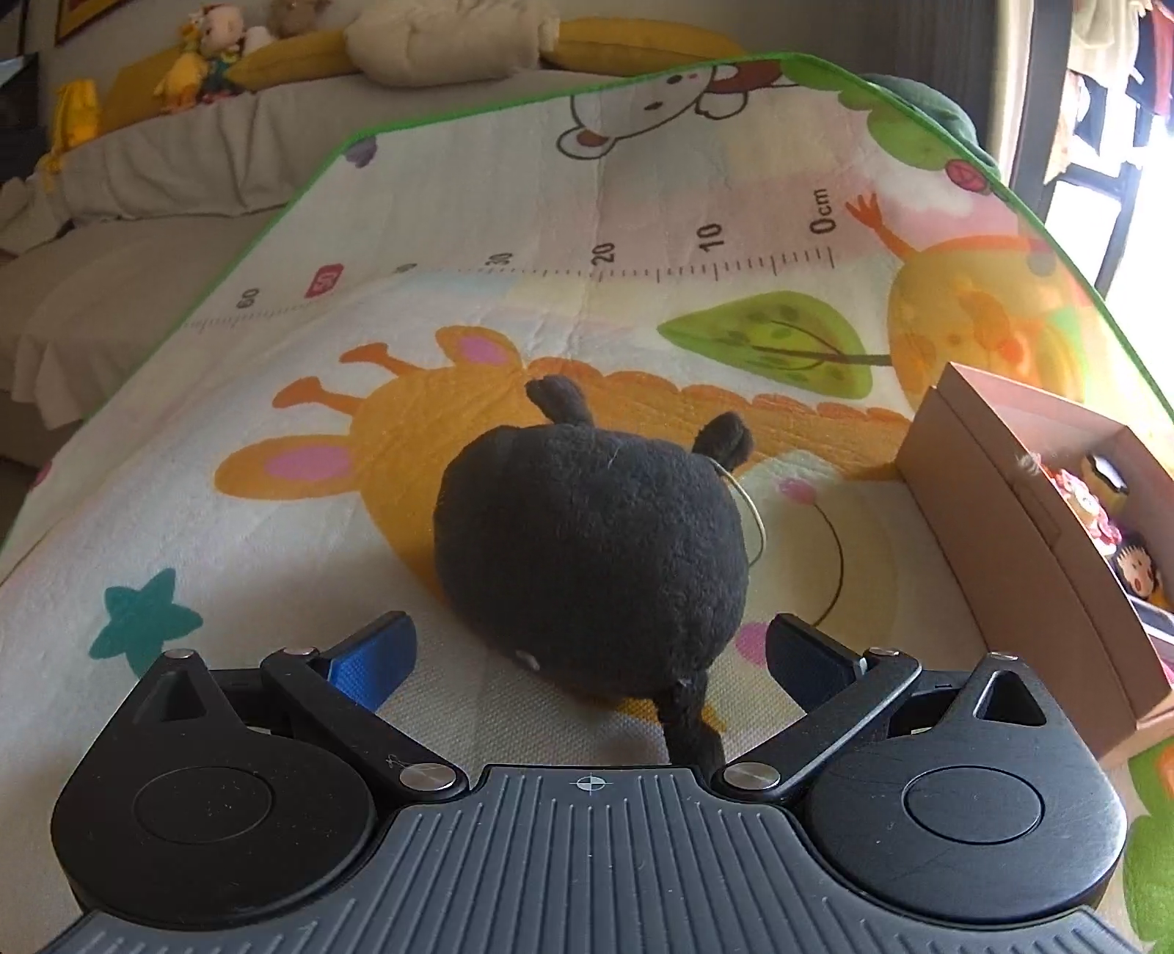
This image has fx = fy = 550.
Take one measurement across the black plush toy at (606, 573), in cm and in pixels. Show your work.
Actual size: about 8.3 cm
Endpoints: (433, 537), (745, 602)
Size in the image = sqrt((745 - 433)^2 + (602 - 537)^2) = 319 px
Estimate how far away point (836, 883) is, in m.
0.042
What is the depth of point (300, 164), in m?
0.888
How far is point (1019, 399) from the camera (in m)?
0.235
